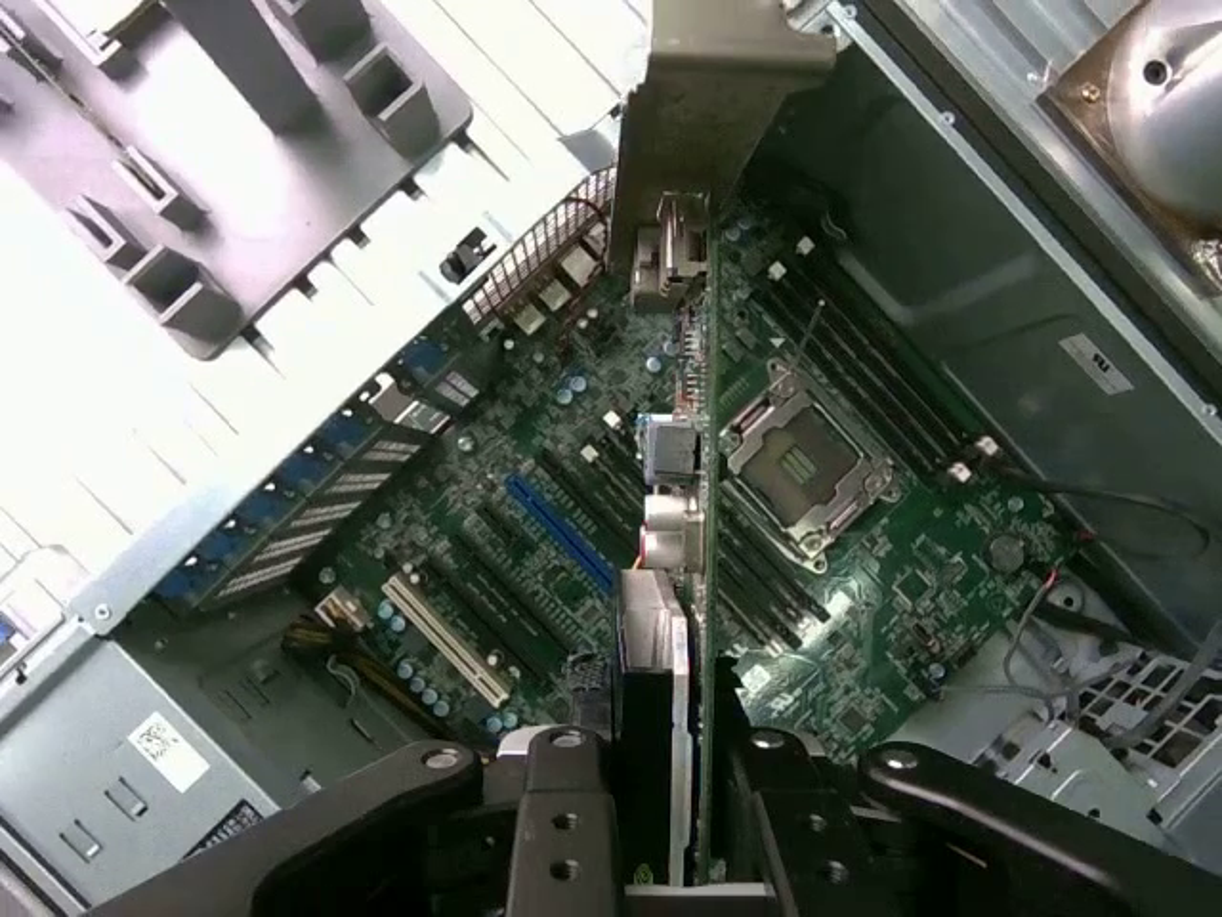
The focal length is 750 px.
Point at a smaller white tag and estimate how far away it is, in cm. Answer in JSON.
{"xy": [1095, 360], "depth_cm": 29.9}
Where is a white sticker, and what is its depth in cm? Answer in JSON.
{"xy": [168, 751], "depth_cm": 24.7}
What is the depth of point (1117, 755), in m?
0.355
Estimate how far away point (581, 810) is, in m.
0.089
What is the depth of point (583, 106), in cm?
41.7
